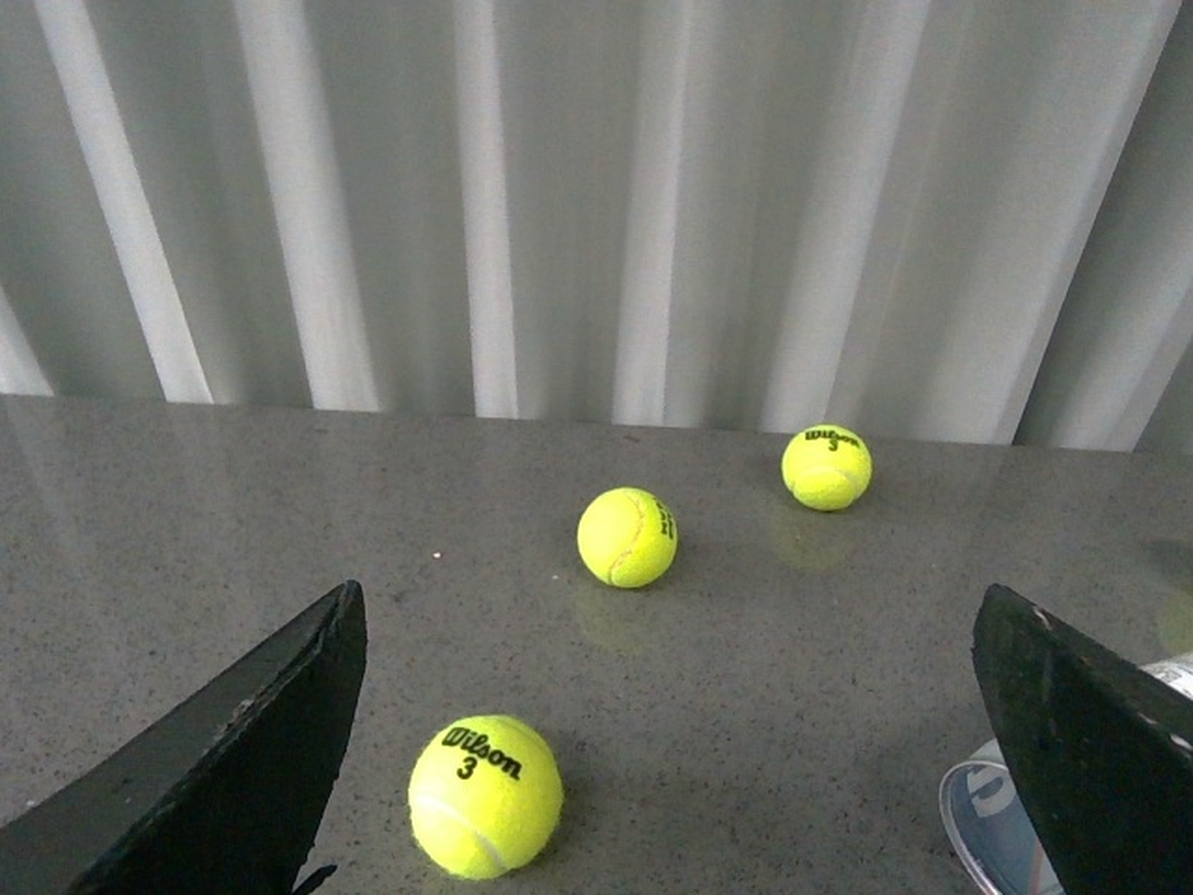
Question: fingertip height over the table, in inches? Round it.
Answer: About 11 in.

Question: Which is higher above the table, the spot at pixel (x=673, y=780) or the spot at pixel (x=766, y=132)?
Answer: The spot at pixel (x=766, y=132).

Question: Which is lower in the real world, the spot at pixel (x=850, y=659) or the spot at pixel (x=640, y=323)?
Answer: The spot at pixel (x=850, y=659).

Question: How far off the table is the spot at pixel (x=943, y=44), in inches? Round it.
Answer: About 13 in.

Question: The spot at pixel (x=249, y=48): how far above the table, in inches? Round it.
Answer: About 12 in.

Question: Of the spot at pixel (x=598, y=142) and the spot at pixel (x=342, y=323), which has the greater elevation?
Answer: The spot at pixel (x=598, y=142).

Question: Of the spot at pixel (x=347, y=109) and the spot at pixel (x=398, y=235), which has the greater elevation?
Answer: The spot at pixel (x=347, y=109).

